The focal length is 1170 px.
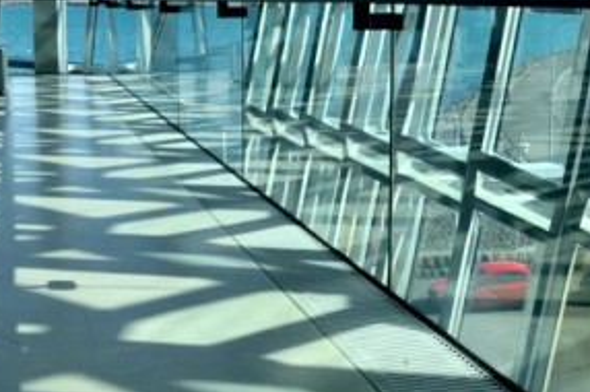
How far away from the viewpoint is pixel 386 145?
4131 mm

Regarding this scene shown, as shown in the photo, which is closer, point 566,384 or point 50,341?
point 566,384

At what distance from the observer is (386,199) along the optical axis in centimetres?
403

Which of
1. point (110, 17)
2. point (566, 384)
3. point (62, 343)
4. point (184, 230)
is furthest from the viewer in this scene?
point (110, 17)

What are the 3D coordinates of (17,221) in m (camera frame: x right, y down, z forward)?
(-1.21, 0.11, 5.10)

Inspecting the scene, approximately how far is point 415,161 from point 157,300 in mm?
953

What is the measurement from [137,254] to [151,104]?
5.62 m

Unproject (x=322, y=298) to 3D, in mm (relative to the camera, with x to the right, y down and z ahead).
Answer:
(90, 330, 3825)

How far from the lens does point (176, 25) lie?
828 centimetres

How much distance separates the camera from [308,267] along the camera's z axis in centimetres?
427

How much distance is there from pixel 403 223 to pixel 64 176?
2924mm

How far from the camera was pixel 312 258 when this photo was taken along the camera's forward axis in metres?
4.40

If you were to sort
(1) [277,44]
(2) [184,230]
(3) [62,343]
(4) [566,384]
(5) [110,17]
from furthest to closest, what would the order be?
(5) [110,17]
(1) [277,44]
(2) [184,230]
(3) [62,343]
(4) [566,384]

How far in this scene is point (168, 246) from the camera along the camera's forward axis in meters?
4.62

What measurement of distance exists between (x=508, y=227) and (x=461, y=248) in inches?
11.7

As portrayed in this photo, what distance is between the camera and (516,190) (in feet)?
10.2

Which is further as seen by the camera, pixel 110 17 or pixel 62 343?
pixel 110 17

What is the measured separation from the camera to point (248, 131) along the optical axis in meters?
6.19

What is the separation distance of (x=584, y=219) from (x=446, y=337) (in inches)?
30.9

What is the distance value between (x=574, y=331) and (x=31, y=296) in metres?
1.88

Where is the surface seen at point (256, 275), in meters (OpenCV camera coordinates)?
(-0.13, 0.28, 4.13)

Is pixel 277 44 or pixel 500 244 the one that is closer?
pixel 500 244

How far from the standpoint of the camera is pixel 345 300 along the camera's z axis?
3812 millimetres
